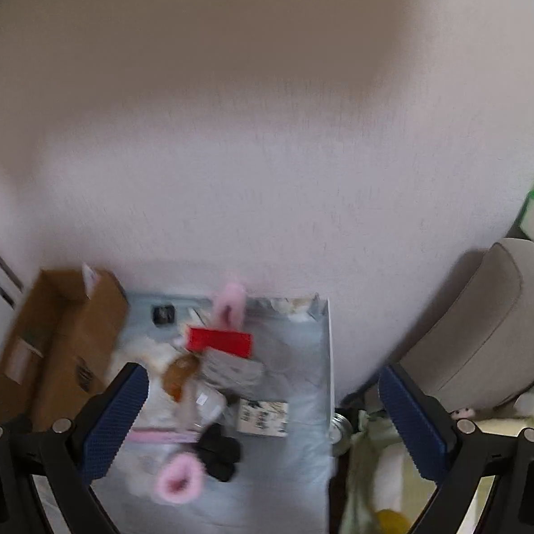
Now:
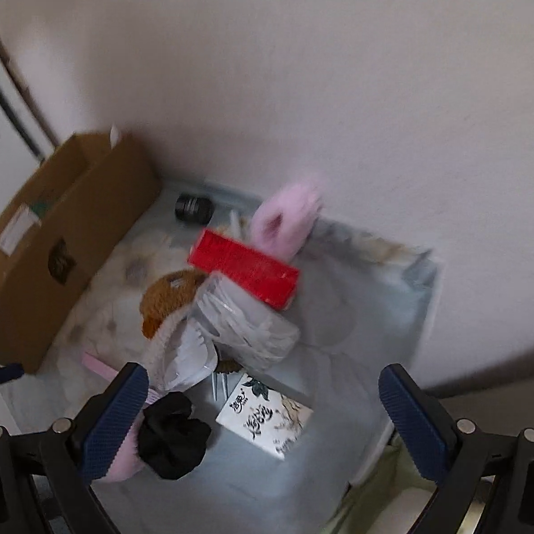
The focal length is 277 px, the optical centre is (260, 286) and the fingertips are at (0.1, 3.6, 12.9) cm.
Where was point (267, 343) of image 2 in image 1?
[248, 378]
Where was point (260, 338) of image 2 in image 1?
[243, 376]
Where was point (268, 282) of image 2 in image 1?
[236, 345]
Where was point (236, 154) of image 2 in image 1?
[187, 274]
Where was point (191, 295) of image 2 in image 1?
[196, 367]
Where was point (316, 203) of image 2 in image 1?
[245, 291]
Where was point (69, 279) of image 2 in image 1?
[91, 387]
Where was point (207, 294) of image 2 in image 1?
[205, 363]
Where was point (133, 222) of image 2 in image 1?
[117, 334]
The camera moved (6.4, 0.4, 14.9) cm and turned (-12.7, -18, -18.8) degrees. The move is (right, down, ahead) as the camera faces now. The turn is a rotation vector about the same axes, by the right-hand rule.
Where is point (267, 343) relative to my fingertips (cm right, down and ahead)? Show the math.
In image 1: (248, 378)
Lens distortion: small
With the camera's turn undone = (248, 378) rotated by (12.7, 18, 18.8) degrees = (315, 321)
Disparity in x = 315 - 267 = 48 px
Pixels from centre = 315 - 260 = 55 px
Depth = (focal length * move right - pixels from centre * move ahead) / disparity = (277 * 6.4 - 55 * 14.9) / 48 = (1772.8 - 819.5) / 48 = 953.3 / 48 = 19.9 cm
Right of the camera = (x - centre x) * depth / focal length = (267 - 260) * 19.9 / 277 = 0.5 cm
Down from the camera = (y - centre y) * depth / focal length = (343 - 286) * 19.9 / 277 = 4.1 cm
Offset = (right, down, depth) - fingertips = (0.5, 4.1, 19.9) - (0.1, 3.6, 12.9) = (0.4, 0.5, 7.0) cm
Between the fingers? no
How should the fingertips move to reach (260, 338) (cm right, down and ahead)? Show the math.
In image 1: (243, 376)
Lens distortion: small
With the camera's turn undone = (243, 376) rotated by (12.7, 18, 18.8) degrees = (311, 317)
Disparity in x = 311 - 260 = 51 px
Pixels from centre = 311 - 260 = 51 px
Depth = (focal length * move right - pixels from centre * move ahead) / disparity = (277 * 6.4 - 51 * 14.9) / 51 = (1772.8 - 759.9) / 51 = 1012.9 / 51 = 19.9 cm
Right of the camera = (x - centre x) * depth / focal length = (260 - 260) * 19.9 / 277 = 0.0 cm
Down from the camera = (y - centre y) * depth / focal length = (338 - 286) * 19.9 / 277 = 3.7 cm
Offset = (right, down, depth) - fingertips = (0.0, 3.7, 19.9) - (0.1, 3.6, 12.9) = (-0.1, 0.1, 7.0) cm
Between the fingers? no
